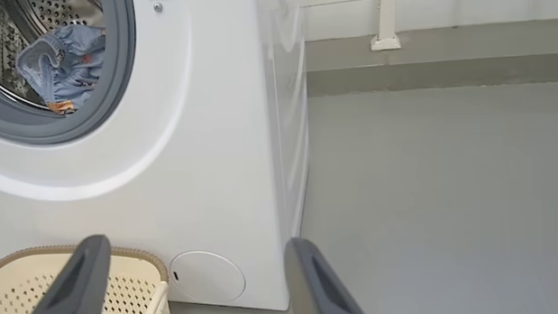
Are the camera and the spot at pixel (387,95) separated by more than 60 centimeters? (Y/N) Y
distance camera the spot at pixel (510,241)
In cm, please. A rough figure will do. Around 71 centimeters
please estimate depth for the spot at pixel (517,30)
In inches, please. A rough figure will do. Around 49 inches
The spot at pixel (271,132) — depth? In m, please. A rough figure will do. Around 0.46 meters
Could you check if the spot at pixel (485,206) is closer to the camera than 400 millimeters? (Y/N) N
